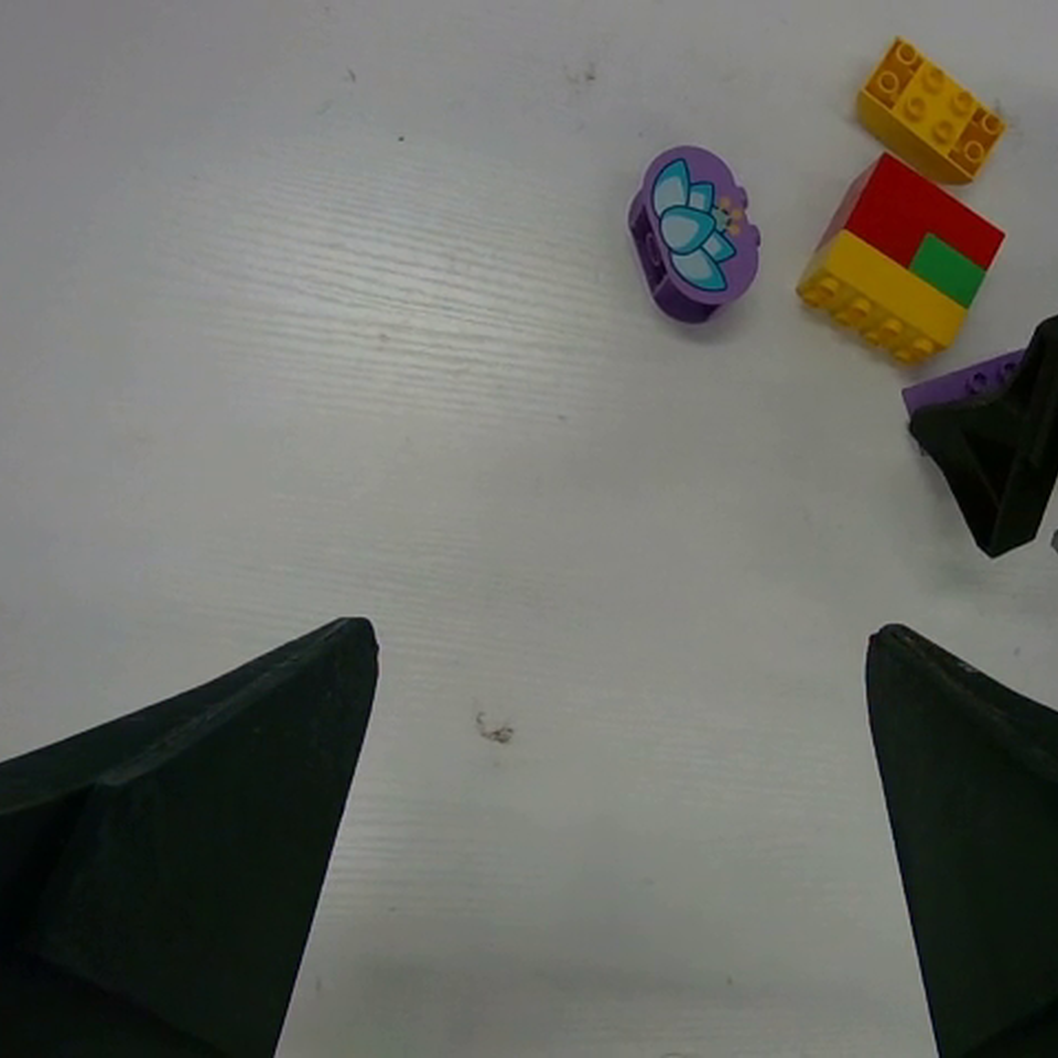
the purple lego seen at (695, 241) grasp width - 4.5 centimetres
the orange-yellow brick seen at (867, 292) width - 3.1 centimetres
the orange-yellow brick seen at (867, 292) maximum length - 6.5 centimetres
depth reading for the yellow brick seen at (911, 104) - 36.1 centimetres
